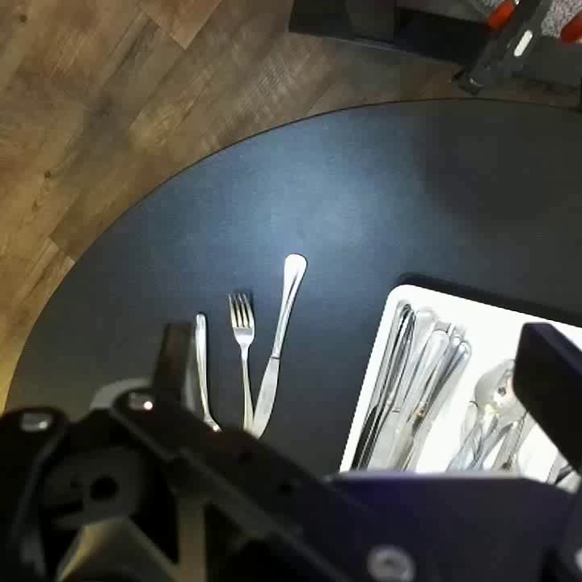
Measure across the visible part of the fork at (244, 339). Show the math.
Physical span: about 14.5 cm
Endpoints: (239, 293), (253, 417)
Span in the image = sqrt((253 - 239)^2 + (417 - 293)^2) = 125 px
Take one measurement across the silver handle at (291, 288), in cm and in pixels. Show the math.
Physical span: about 11.5 cm
Endpoints: (280, 355), (297, 253)
Span in the image = sqrt((297 - 280)^2 + (355 - 253)^2) = 103 px
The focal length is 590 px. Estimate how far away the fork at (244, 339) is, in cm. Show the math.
Depth = focal length * physical span / span in the image = 590 * 14.5 / 125 = 68.4 cm
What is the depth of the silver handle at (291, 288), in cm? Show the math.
Depth = focal length * physical span / span in the image = 590 * 11.5 / 103 = 65.9 cm
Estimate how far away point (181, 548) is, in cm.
10.2
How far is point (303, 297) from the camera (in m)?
0.638
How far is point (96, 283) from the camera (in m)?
0.692
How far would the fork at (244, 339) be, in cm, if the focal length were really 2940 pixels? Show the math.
Depth = focal length * physical span / span in the image = 2940 * 14.5 / 125 = 341.0 cm
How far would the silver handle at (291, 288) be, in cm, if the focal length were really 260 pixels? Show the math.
Depth = focal length * physical span / span in the image = 260 * 11.5 / 103 = 29.0 cm
